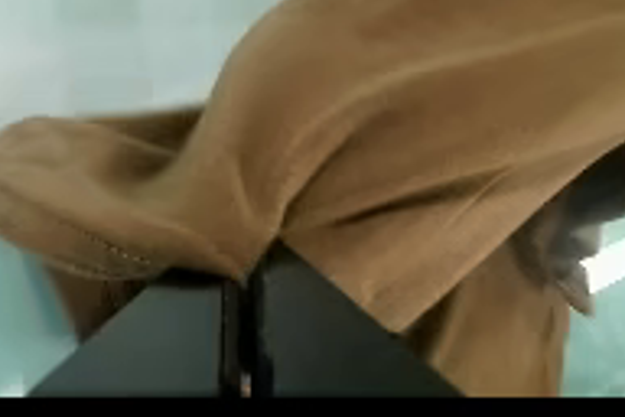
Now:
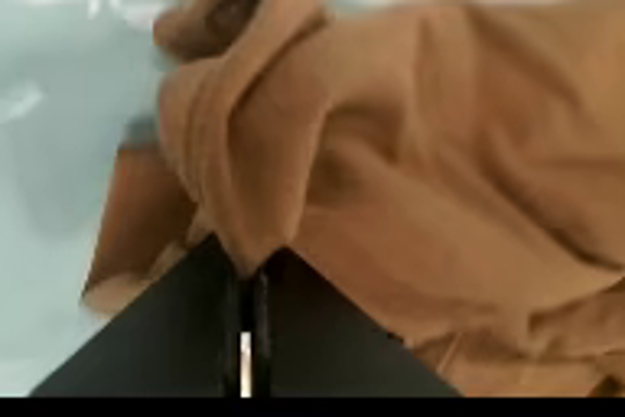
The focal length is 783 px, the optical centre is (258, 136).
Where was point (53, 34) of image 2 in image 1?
out of view
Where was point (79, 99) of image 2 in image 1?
out of view
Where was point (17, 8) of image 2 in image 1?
out of view
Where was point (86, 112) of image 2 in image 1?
out of view
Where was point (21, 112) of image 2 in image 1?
out of view
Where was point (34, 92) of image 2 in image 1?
out of view
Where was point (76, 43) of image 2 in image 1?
out of view
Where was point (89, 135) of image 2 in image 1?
out of view
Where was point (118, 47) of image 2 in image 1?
out of view
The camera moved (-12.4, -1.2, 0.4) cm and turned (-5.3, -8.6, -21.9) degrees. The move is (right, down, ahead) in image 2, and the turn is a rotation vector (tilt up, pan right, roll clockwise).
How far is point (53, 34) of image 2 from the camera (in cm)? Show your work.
Match in image 1: out of view, so can't triangulate
Depth ≈ 22.9 cm
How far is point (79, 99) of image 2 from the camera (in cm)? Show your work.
Match in image 1: out of view, so can't triangulate
Depth ≈ 23.7 cm
